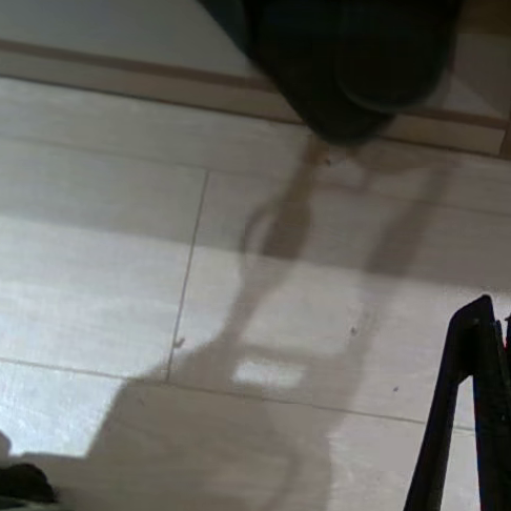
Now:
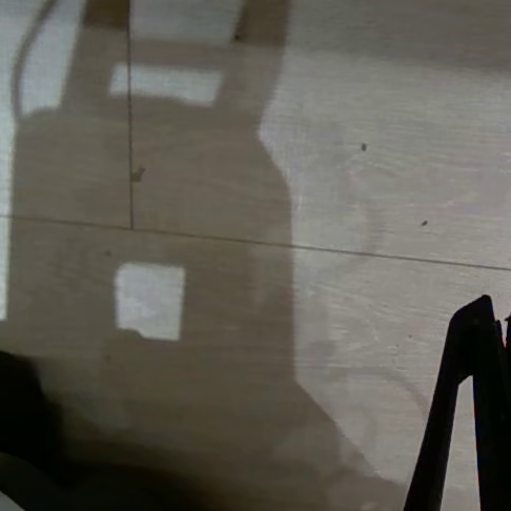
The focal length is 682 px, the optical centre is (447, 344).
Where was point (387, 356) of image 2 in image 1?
[358, 496]
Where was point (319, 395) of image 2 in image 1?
out of view
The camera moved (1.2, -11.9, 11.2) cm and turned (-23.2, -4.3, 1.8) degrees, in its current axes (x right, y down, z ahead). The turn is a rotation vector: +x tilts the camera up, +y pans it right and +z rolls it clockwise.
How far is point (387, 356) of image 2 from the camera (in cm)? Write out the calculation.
Same point in image 1: (358, 496)
Lens distortion: small
With the camera's turn undone = (358, 496) rotated by (23.2, 4.3, -1.8) degrees = (411, 218)
Parallax in y = 218 - 356 = -138 px
Pixels from centre = 218 - 344 = -126 px
Depth = (focal length · move down - pixels from centre · move ahead) / parallax = (682 · (-11.9) - (-126) · 11.2) / (-138) = (-8115.8 - (-1411.2)) / (-138) = -6704.6 / (-138) = 48.6 cm
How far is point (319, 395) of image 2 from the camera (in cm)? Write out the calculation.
Same point in image 1: out of view, so can't triangulate
Estimated depth ≈ 49.4 cm
